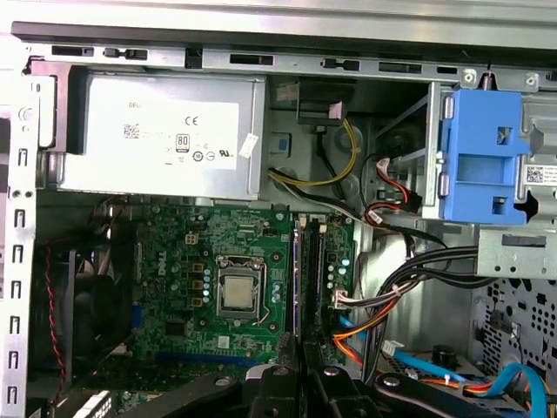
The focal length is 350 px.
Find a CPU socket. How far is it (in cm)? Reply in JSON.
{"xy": [240, 274], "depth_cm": 36.2}
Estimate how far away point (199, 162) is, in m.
0.22
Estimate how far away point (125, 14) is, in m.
0.21
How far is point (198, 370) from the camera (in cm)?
33.9
